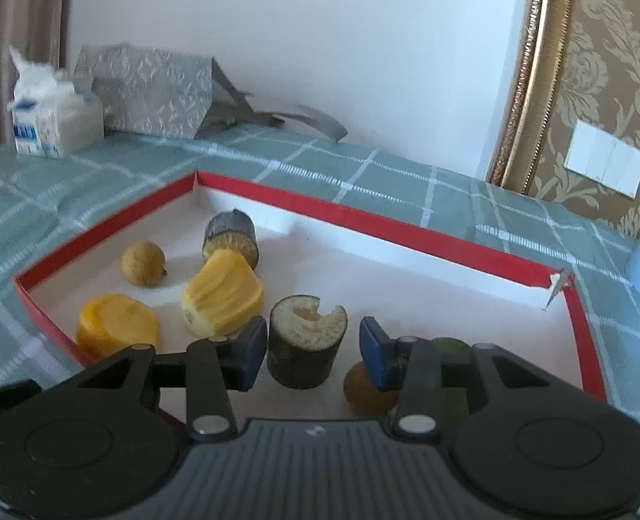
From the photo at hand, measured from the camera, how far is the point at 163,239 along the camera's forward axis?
249 mm

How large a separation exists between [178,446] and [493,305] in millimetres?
236

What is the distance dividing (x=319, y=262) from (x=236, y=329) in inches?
3.49

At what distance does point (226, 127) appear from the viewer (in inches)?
19.59

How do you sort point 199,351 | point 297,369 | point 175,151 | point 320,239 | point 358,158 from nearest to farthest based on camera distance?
point 199,351 < point 297,369 < point 320,239 < point 175,151 < point 358,158

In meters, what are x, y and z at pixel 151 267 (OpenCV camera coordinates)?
(-0.102, 0.005, 0.196)

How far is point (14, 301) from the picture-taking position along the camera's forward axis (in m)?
0.168

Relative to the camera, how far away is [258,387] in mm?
163

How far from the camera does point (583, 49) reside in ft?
1.231

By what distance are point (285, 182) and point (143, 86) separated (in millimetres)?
280

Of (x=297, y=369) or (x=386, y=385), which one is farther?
(x=297, y=369)

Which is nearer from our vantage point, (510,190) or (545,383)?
(545,383)

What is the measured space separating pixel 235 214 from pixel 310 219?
0.065 meters

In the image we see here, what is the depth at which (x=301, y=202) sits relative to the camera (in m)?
0.270

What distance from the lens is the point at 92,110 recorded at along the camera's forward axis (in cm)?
38.7

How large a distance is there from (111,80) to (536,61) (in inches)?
26.24

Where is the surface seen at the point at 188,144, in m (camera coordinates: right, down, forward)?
(-0.174, -0.152, 0.425)

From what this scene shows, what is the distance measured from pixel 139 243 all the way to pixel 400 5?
2.054 feet

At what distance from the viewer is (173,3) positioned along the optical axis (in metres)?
0.628

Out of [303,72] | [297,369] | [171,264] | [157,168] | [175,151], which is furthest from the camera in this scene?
[303,72]

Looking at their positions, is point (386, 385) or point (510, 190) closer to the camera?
point (386, 385)

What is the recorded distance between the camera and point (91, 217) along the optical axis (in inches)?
10.30

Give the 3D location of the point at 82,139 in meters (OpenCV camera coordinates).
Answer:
(-0.331, -0.163, 0.388)
